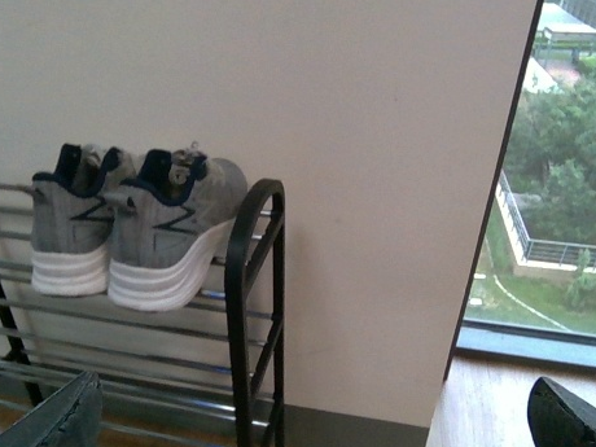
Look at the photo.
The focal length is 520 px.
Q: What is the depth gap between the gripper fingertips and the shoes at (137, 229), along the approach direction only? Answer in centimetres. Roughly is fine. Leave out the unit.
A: 34
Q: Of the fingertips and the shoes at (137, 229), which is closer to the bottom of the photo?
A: the fingertips
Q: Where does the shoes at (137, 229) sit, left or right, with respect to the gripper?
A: left
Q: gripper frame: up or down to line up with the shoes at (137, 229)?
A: down
